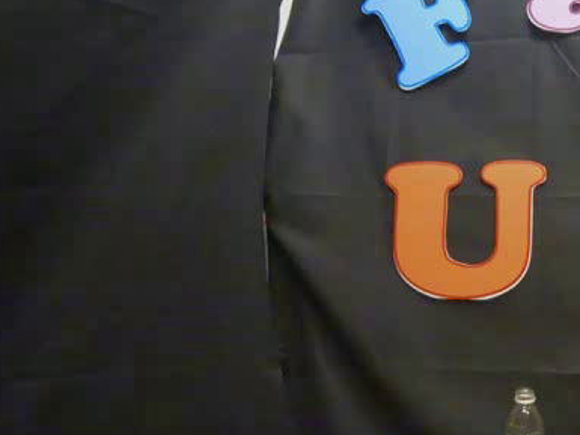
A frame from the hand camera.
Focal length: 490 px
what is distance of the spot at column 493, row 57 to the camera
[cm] About 90.0 cm
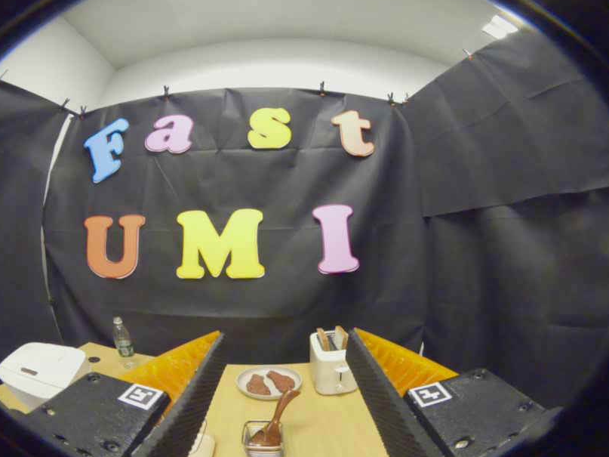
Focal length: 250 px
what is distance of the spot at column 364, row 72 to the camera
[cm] About 143.0 cm
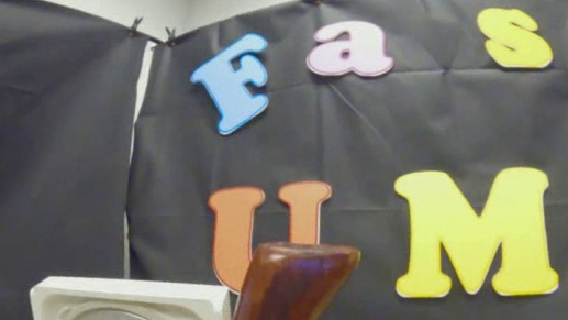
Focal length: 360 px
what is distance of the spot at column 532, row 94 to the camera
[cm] About 73.6 cm
